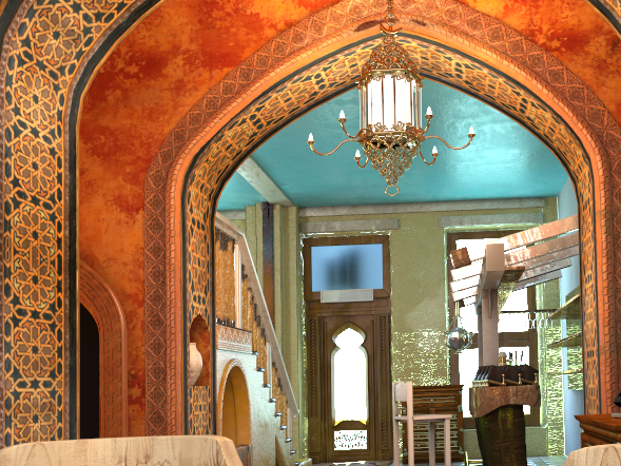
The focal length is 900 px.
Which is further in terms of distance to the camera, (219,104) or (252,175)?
(252,175)

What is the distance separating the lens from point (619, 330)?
7245 mm

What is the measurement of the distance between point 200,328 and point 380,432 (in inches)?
286

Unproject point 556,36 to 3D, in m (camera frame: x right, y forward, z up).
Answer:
(2.09, 7.78, 1.69)

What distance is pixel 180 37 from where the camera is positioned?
8.28m

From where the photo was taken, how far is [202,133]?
317 inches

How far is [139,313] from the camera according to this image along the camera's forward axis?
7.97m

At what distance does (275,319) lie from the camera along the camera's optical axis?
15108 mm

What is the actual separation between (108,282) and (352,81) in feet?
9.81

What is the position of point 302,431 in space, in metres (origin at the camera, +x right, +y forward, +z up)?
(-0.10, 15.27, -3.40)

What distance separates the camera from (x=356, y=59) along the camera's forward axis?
8518mm

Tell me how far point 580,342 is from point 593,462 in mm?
11084

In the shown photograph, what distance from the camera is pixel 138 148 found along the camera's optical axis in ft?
26.9

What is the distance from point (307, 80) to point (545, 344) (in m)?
8.20

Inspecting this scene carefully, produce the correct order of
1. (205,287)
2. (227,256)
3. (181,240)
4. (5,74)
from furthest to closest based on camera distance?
(227,256) → (205,287) → (181,240) → (5,74)

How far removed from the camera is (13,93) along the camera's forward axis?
5253mm

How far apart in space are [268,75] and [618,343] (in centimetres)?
379

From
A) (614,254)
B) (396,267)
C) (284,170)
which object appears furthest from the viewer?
(396,267)

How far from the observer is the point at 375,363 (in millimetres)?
15458

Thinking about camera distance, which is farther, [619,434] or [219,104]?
[219,104]

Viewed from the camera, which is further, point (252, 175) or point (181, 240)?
point (252, 175)

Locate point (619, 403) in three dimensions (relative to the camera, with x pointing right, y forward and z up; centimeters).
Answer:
(177, 488, -96)

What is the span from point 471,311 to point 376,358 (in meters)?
1.83
